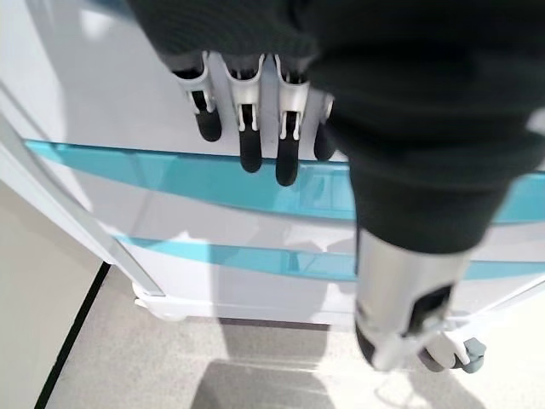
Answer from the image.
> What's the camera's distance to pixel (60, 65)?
Depth: 0.106 m.
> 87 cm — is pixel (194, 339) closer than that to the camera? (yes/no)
yes
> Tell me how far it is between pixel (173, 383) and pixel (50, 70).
It's about 0.502 m.
